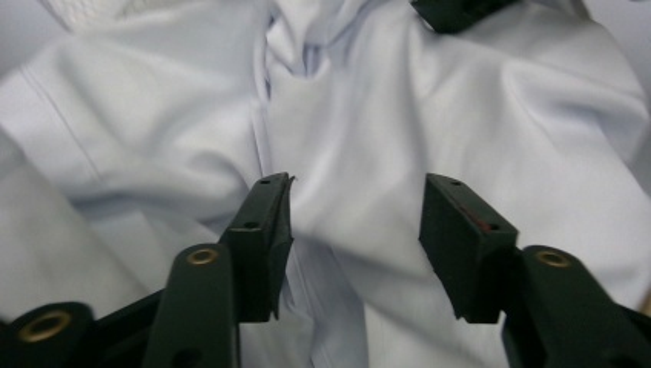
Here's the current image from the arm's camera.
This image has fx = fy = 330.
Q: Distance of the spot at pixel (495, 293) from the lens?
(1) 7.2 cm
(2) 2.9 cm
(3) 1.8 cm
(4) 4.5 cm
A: (1)
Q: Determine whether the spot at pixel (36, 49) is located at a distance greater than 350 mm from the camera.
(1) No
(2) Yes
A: (1)
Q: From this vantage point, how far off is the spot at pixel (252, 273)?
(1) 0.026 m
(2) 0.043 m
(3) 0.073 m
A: (3)
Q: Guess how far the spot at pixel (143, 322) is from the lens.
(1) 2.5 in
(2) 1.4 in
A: (1)
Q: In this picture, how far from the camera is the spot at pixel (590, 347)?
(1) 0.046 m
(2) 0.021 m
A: (1)
